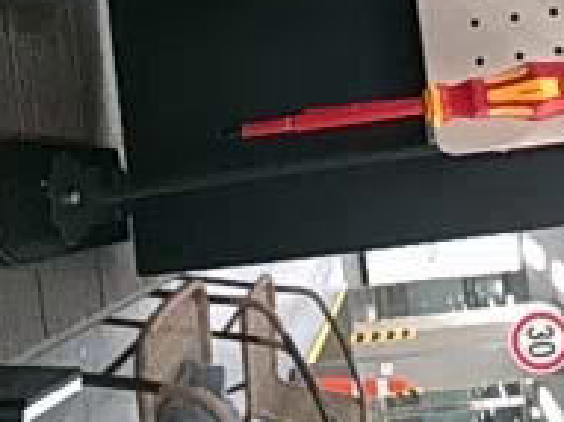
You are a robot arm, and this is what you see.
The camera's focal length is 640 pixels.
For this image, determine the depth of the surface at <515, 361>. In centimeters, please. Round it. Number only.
338
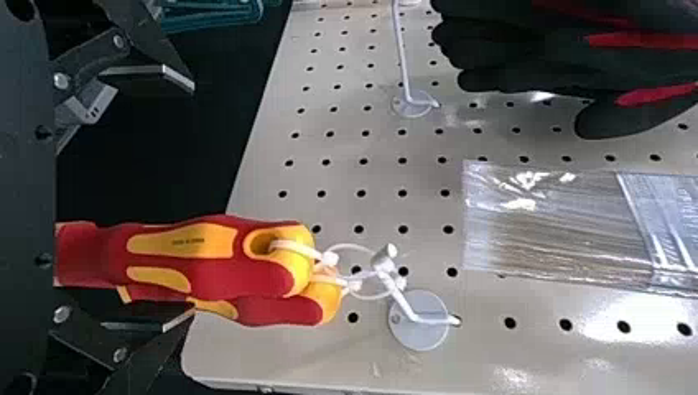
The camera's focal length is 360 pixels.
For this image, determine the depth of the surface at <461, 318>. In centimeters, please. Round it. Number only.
20
